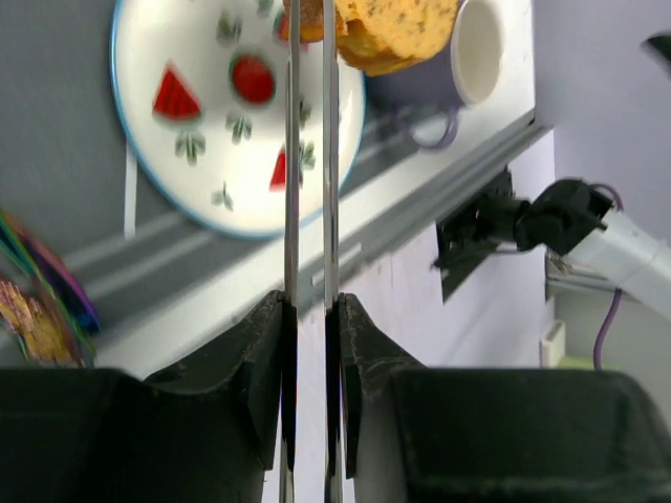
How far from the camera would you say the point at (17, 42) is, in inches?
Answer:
8.1in
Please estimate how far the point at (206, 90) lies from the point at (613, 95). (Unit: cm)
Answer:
66.7cm
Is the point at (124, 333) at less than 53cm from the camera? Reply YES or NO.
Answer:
YES
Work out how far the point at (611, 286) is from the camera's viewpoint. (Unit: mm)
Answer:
768mm
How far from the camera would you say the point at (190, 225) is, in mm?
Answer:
285mm
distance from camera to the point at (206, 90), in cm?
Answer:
27.3cm
